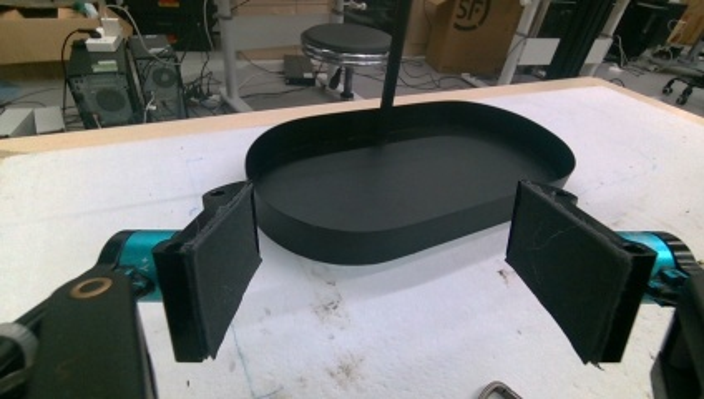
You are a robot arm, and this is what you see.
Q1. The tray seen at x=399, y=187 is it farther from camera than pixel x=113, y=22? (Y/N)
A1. N.

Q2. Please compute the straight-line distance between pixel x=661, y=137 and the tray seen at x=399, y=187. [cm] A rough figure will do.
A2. Approximately 46 centimeters.

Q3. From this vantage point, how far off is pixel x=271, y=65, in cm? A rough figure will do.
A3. 245 centimeters, roughly.

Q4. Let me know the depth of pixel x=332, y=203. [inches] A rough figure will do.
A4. It's 11 inches away.

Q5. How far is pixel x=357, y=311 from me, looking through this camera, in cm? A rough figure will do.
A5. Its depth is about 21 centimeters.

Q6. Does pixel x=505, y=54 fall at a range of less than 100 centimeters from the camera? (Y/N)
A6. N.

